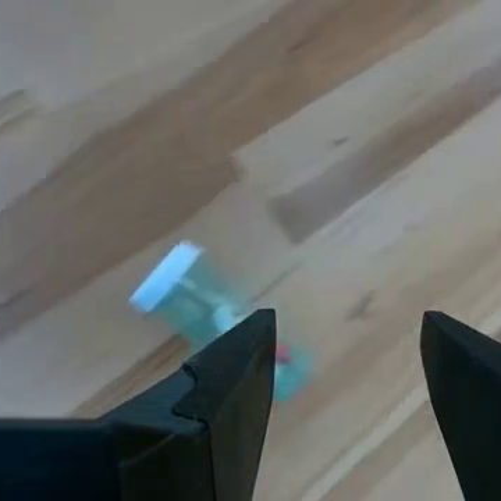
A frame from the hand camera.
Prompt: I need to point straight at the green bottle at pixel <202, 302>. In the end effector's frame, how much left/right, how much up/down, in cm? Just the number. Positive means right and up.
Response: -5.5, -2.4

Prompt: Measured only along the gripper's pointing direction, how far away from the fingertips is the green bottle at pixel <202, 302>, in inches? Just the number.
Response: 2.5

